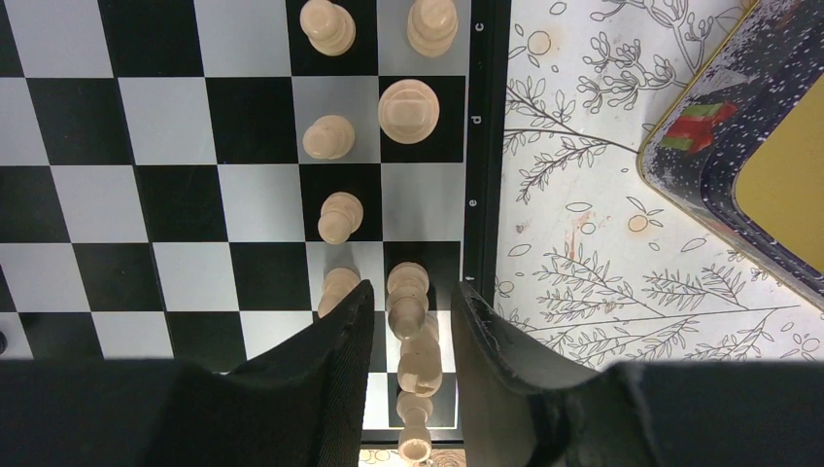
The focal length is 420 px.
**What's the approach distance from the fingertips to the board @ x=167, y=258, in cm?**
2.3 cm

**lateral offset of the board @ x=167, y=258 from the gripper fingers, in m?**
left by 0.102 m

